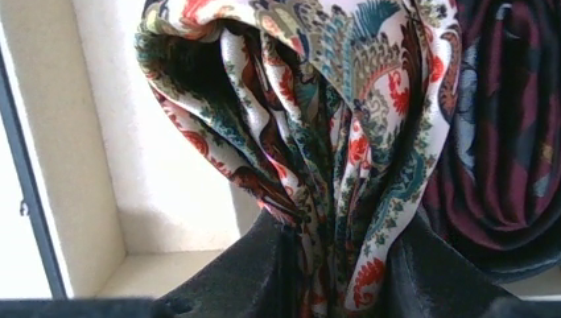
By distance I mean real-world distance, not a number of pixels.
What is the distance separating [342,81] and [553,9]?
0.286 ft

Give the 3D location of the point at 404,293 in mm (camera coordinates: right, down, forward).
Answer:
(17, 19, 79)

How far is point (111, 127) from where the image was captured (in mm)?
230

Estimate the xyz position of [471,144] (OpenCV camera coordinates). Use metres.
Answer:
(0.054, -0.004, 0.156)

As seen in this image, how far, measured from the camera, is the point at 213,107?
0.101 meters

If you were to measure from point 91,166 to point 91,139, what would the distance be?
1.0 cm

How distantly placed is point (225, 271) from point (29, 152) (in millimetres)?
122

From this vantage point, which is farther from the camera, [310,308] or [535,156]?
[535,156]

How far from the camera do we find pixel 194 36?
0.094 m

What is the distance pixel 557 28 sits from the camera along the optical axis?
0.142 meters

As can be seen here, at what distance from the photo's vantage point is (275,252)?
98mm

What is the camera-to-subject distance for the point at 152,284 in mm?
235

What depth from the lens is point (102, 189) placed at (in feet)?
0.759

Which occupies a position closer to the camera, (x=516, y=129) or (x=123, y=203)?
(x=516, y=129)

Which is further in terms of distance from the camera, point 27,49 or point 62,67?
point 62,67

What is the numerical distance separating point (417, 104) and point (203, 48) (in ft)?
0.124

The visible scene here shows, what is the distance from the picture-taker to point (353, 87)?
3.48 inches

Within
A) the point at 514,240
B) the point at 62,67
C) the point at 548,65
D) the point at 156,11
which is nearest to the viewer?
the point at 156,11

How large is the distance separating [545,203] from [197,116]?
108mm

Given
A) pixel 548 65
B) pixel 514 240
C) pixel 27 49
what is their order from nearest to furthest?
pixel 548 65
pixel 514 240
pixel 27 49

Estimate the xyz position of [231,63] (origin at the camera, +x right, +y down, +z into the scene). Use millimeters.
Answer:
(-8, -16, 98)

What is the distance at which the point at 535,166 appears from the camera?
0.152 metres

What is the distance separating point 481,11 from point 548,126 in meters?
0.036
